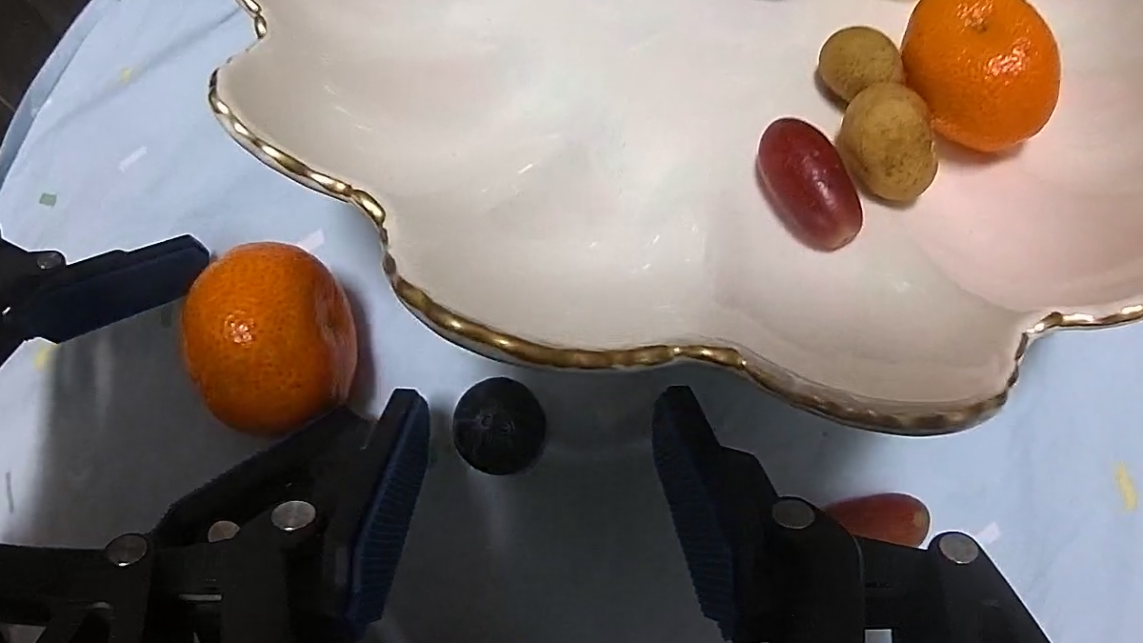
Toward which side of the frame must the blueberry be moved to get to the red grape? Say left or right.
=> right
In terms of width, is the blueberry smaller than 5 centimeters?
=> yes
